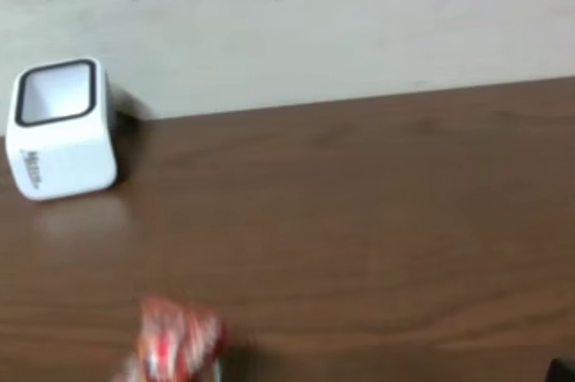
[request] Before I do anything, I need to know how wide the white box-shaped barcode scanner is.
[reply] 0.089 m.
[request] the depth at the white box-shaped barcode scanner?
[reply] 0.473 m.
